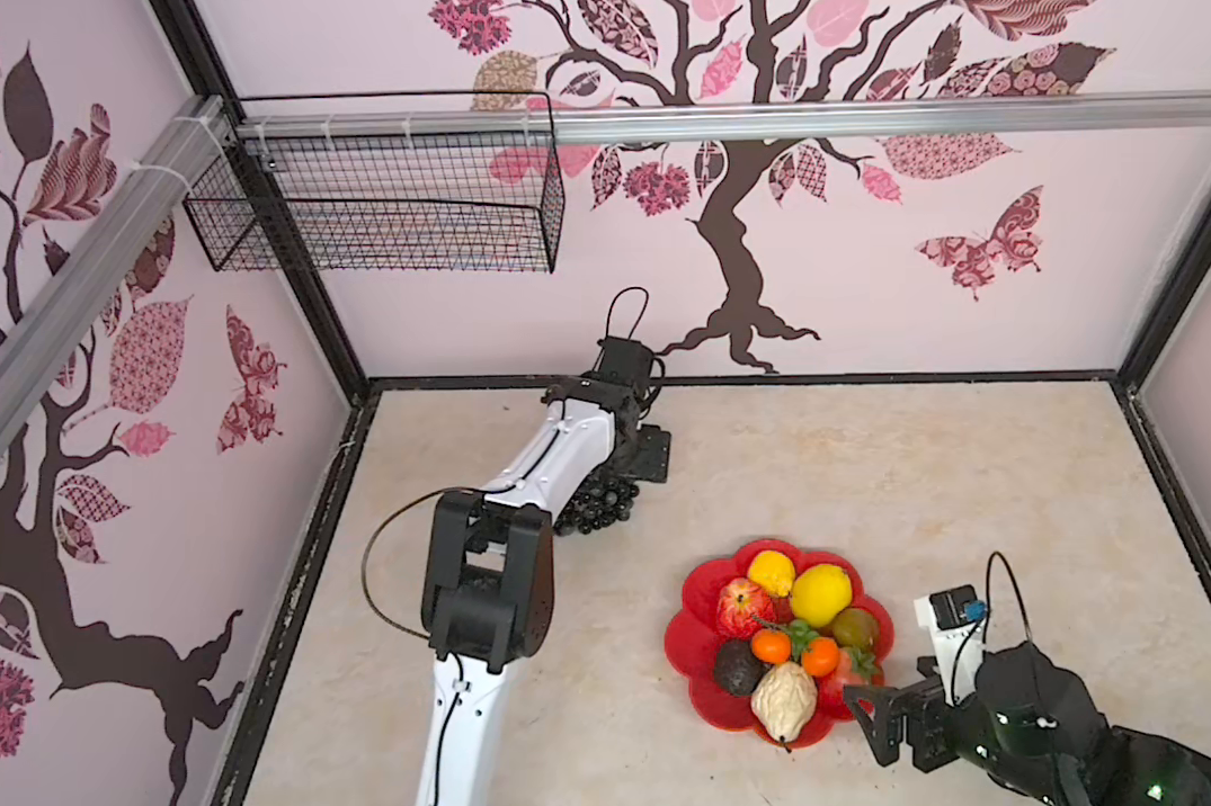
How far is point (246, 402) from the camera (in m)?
0.993
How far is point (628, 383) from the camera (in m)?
0.886
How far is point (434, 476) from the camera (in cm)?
112.9
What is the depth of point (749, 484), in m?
1.121
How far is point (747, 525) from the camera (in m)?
1.073
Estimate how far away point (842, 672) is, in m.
0.870
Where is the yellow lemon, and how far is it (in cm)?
(821, 593), 93.2 cm
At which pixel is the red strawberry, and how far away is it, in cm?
(857, 666), 87.4 cm
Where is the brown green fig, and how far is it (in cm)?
(854, 627), 90.8 cm
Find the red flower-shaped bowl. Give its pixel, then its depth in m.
(692, 639), 0.937 m
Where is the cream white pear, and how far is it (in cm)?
(784, 698), 84.9 cm
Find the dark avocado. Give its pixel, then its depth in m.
(737, 664), 0.868 m
